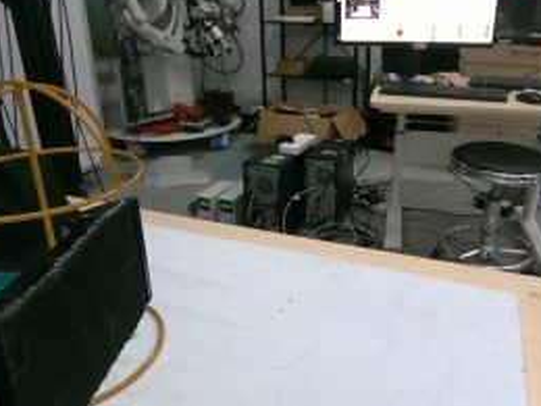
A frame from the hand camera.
- I want to know how far the spot at (377, 100) is from the camera.
- about 1.49 m
- Between the spot at (377, 100) and the spot at (259, 296), how far is it?
- about 1.13 m
- Depth of the spot at (46, 38) from the viewer?
- about 1.34 m
- Distance of the spot at (342, 284) from the lens?
- about 0.53 m
- Estimate the depth separation of the spot at (123, 84) relative to the spot at (421, 217).
- about 1.16 m
- What's the z-distance of the spot at (259, 296) from the camera?
- about 0.52 m
- Taking depth into account, what's the distance between the spot at (152, 302) and the spot at (421, 217)?
- about 1.78 m
- I want to know how far the spot at (152, 302) is from the camera.
- about 0.52 m
